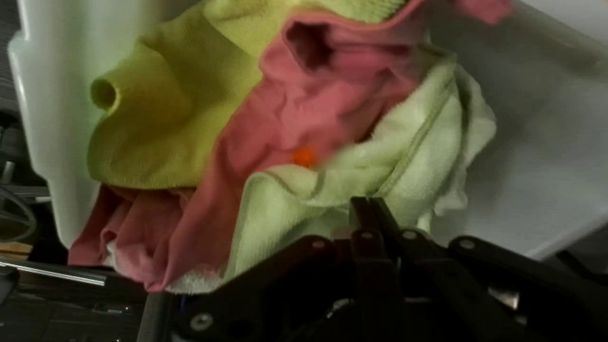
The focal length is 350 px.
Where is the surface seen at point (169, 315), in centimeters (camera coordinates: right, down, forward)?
(-78.1, 81.5, 200.1)

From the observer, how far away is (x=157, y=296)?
6.648ft

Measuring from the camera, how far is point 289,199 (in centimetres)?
20.4

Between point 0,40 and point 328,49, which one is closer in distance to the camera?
point 328,49

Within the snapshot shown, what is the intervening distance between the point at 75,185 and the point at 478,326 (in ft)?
0.68

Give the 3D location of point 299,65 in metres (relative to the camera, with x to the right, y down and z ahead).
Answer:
(-0.003, -0.046, 0.147)

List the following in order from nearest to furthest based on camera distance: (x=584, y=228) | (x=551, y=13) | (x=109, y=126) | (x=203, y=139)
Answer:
(x=551, y=13) → (x=109, y=126) → (x=203, y=139) → (x=584, y=228)

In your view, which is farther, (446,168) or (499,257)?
(446,168)

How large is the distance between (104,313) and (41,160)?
2383 millimetres

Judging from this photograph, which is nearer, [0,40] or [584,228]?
[584,228]

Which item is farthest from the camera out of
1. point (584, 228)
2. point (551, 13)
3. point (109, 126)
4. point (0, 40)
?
point (0, 40)

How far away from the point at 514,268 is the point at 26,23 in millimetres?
185

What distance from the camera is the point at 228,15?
0.18 m

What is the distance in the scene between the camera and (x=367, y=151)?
192 mm

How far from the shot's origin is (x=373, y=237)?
127 millimetres

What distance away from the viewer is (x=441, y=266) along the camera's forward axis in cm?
10.1

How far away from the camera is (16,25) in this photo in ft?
3.90

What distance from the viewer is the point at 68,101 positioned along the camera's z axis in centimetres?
15.5

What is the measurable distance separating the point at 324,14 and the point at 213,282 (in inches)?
8.31

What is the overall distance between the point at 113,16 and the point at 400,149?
0.520 feet

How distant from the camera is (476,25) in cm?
23.7

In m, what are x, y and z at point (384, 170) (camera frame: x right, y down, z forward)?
(0.044, -0.001, 0.192)

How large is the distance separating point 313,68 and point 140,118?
10.6cm
